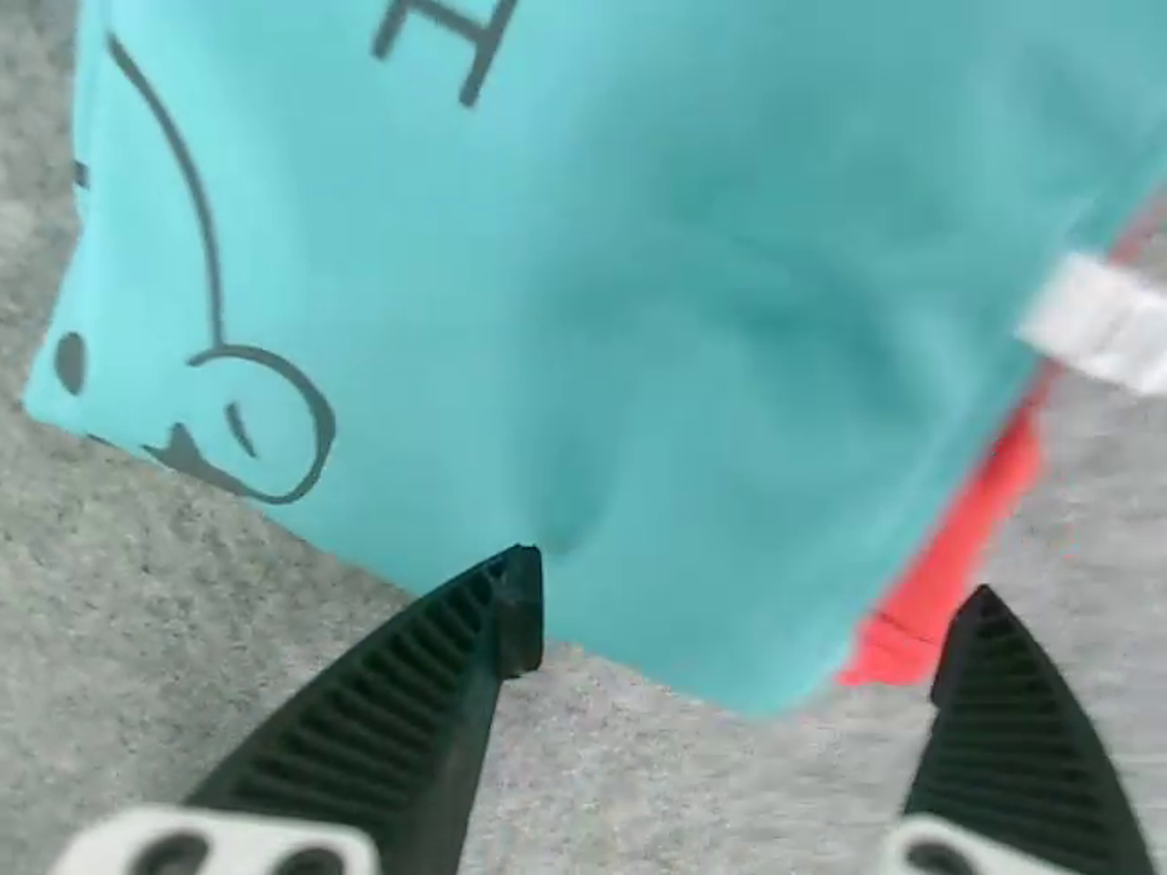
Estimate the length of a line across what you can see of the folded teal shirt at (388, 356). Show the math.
Physical span ~ 19.3 cm
Opposite edges: (35, 356), (1034, 356)
Span in pixels = 1034 - 35 = 999 px
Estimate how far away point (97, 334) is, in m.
0.161
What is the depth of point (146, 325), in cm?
15.7
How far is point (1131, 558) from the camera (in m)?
0.192
